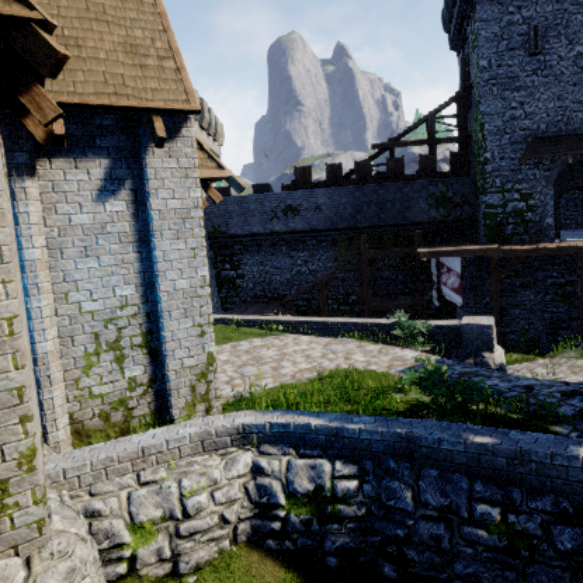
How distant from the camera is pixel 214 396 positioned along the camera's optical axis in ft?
29.7

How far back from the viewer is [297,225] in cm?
2896

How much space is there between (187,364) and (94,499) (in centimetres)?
269

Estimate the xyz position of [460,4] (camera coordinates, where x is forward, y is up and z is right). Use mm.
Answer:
(25624, 17344, 10190)

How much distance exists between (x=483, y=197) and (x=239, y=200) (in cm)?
1503

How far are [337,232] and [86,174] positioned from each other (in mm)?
22051

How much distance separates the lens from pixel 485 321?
48.0 ft

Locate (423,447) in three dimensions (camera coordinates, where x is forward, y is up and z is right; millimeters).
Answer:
(6622, -2226, 1914)

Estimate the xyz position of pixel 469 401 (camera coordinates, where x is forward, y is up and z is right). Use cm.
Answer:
(749, -178, 295)

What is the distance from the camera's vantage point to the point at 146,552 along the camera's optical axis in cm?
653

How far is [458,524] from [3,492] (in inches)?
217

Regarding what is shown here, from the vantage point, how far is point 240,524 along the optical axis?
7.00 m

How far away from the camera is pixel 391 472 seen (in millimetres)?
6736

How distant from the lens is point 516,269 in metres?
24.5

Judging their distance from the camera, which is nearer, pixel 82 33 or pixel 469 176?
pixel 82 33

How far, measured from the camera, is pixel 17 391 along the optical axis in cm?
491

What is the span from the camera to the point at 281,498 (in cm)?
696

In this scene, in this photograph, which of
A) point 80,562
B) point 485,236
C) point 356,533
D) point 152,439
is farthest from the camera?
point 485,236

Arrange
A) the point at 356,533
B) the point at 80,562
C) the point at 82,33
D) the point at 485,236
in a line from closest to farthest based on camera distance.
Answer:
the point at 80,562
the point at 356,533
the point at 82,33
the point at 485,236

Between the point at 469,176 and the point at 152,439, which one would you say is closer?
the point at 152,439

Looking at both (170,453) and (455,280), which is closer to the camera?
(170,453)

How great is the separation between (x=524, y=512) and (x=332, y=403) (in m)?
4.11

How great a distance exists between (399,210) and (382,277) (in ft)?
14.7
